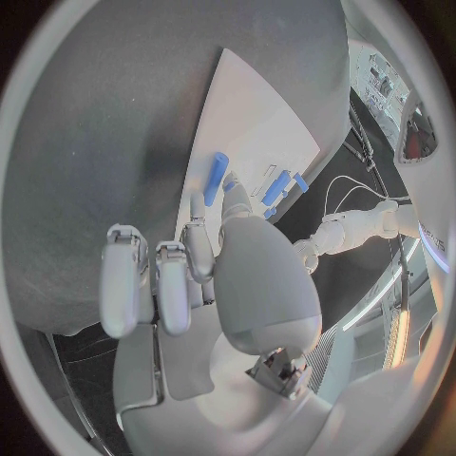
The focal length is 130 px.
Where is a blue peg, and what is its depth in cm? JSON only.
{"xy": [216, 179], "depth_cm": 11.6}
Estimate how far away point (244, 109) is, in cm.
9.0
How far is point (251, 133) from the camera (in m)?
0.115
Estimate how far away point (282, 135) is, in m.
0.145
